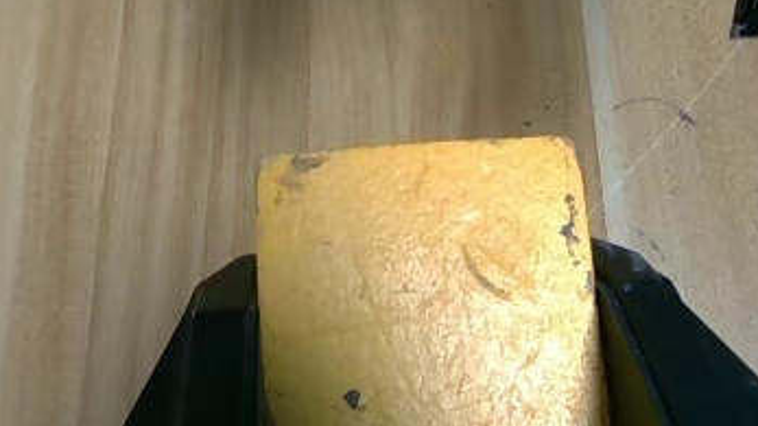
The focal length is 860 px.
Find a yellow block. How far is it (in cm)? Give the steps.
Pixel: (429, 289)
Edges: (263, 333), (594, 308)
Apparent size = sqrt((594 - 263)^2 + (333 - 308)^2) = 332 px
Real size: about 4.0 cm
Distance from the camera = focal length * real size / apparent size = 860 * 4.0 / 332 = 10.4 cm
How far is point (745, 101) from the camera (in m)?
0.24
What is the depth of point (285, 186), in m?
0.11
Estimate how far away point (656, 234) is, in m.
0.23
